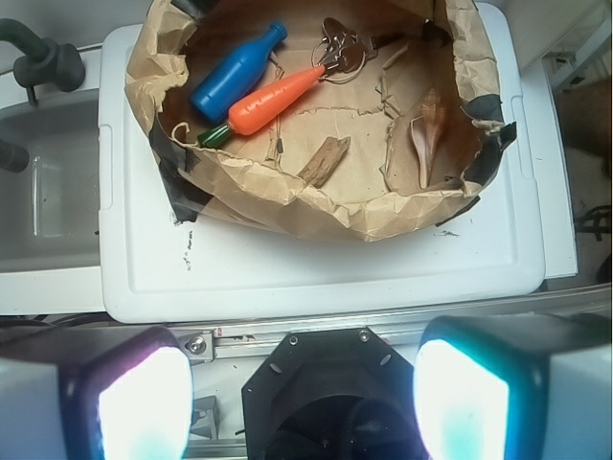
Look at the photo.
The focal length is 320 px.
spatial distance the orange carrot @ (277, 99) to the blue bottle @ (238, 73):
4.1 centimeters
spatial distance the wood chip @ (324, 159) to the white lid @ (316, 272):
10.6 centimeters
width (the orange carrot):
2.7 centimeters
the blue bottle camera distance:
27.3 centimeters
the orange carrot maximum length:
10.0 centimeters
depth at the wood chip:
29.7 centimeters
